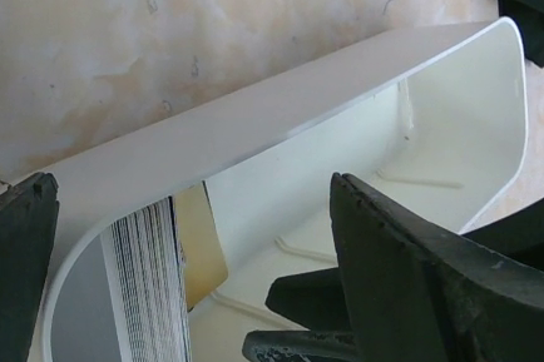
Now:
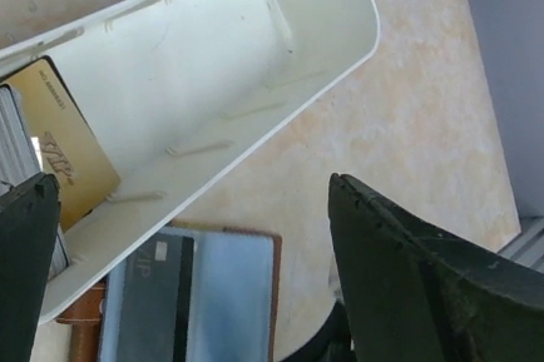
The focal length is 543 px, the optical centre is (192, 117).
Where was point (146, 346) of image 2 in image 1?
out of view
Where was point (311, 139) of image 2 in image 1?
hidden
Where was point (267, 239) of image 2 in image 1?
hidden
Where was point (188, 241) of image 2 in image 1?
hidden
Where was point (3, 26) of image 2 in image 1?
[162, 93]
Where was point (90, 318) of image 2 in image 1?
out of view
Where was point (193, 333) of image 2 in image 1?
out of view
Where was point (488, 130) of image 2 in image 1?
out of view
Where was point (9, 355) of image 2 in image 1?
on the gripper
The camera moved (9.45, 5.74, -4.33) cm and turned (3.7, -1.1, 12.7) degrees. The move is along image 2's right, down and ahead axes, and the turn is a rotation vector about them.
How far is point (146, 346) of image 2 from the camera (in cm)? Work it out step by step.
In image 1: out of view, so can't triangulate
Depth ≈ 30.9 cm
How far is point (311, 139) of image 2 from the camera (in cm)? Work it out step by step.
In image 1: hidden, so can't triangulate
Depth ≈ 45.2 cm
